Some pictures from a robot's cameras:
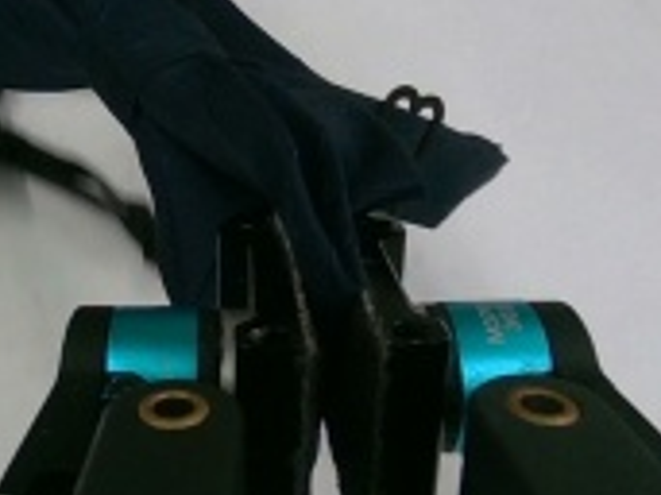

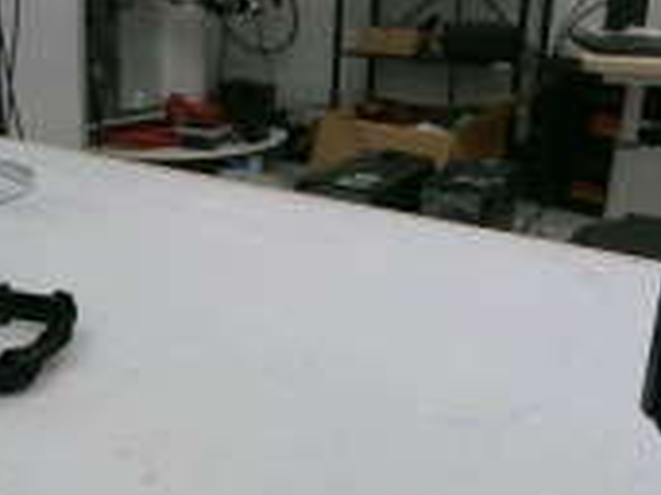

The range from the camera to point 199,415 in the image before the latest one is 6.8 cm.
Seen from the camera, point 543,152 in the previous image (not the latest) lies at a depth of 29.1 cm.
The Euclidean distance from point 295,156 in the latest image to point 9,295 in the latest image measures 297.2 cm.
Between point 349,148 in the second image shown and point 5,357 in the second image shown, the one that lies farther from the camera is point 349,148 in the second image shown.
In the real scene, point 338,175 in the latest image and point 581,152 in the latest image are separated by 127.7 cm, point to point.
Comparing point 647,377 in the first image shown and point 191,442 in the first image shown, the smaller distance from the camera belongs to point 191,442 in the first image shown.
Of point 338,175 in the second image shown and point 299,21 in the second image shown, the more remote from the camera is point 299,21 in the second image shown.
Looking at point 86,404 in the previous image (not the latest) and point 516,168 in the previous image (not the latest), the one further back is point 516,168 in the previous image (not the latest).
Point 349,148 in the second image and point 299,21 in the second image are 97.3 cm apart.
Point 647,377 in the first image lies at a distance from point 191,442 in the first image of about 21.0 cm.
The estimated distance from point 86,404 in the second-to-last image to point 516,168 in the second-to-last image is 22.8 cm.
